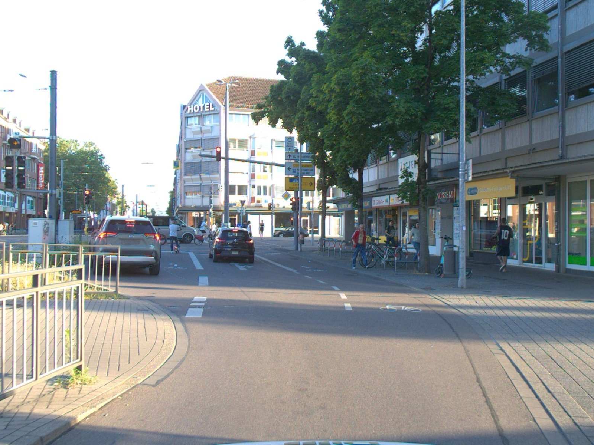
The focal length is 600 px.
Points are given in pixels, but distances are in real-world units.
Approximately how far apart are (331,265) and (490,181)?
708cm

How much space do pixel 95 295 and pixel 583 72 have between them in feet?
50.7

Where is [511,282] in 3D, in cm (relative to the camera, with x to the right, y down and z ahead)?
(597, 160, 1670)

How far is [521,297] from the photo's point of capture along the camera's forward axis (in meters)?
13.1

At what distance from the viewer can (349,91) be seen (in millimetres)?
17385

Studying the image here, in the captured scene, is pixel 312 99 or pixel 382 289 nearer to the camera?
pixel 382 289

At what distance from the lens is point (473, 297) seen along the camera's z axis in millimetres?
13017

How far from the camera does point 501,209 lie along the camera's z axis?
23.1 meters

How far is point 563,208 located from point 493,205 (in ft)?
23.8

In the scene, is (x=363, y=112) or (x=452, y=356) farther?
(x=363, y=112)

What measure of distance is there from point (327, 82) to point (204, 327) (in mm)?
12177

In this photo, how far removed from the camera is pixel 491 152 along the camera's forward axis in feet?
78.1

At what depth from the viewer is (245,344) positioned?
7292 millimetres

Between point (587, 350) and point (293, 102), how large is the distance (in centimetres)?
2020

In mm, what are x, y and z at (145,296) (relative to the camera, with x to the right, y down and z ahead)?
(-3082, 1437, 12207)

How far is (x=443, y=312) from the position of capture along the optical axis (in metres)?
10.4

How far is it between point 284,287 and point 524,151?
37.9 feet

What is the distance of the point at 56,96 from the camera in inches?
829

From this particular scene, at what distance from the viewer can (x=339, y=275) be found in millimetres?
19519

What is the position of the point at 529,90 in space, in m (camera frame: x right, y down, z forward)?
(8.26, -4.47, 21.25)

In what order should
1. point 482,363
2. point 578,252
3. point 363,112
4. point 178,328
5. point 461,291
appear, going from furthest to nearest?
point 578,252 > point 363,112 > point 461,291 > point 178,328 > point 482,363

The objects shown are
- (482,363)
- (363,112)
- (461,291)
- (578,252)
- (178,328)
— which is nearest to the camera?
(482,363)

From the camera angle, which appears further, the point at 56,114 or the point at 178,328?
the point at 56,114
